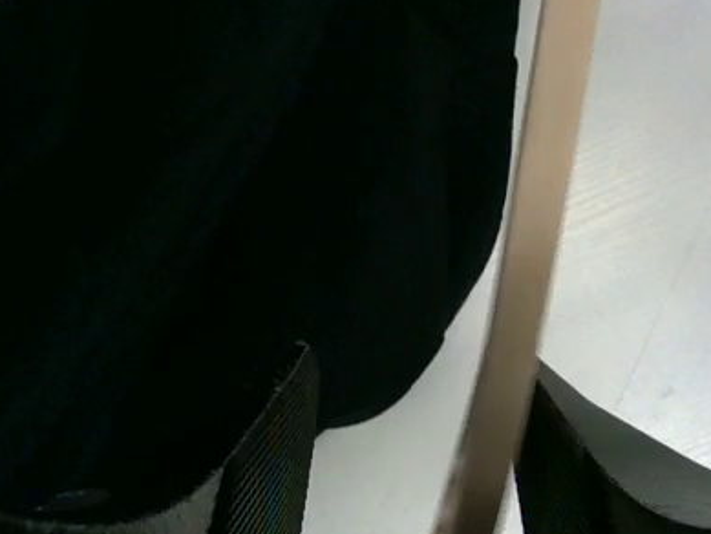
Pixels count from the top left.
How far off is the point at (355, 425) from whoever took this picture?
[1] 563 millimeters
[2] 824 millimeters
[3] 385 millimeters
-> [3]
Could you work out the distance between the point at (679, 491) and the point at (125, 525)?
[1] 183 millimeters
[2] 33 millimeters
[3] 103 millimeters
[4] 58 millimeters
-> [4]
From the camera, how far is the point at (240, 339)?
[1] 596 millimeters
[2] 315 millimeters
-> [2]
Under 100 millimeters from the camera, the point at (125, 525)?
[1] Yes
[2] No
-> [1]
